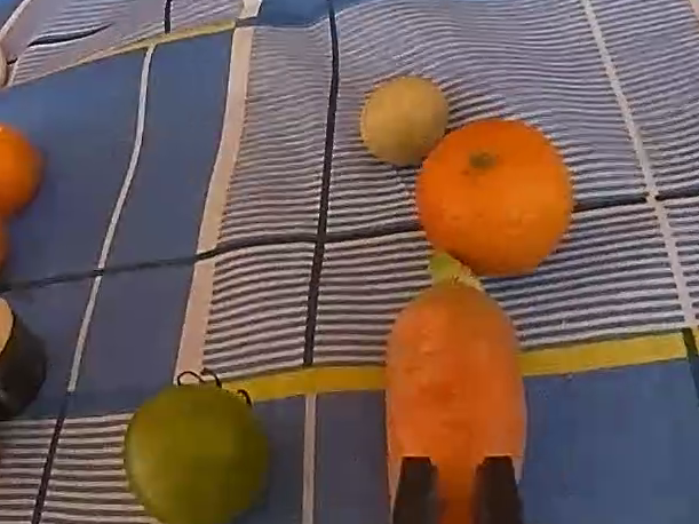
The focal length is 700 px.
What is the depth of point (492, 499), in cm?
10.5
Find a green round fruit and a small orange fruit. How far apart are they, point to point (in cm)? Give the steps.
Green round fruit: at (192, 438), depth: about 14.1 cm
Small orange fruit: at (498, 180), depth: about 16.2 cm
Offset in the image plane: about 8.7 cm
Depth offset = 16.2 - 14.1 = 2.1 cm
Straight-line distance = sqrt(offset in the image plane^2 + depth offset^2) = sqrt(8.7^2 + 2.1^2) = 8.9 cm
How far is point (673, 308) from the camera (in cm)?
16.9
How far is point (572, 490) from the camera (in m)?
0.15
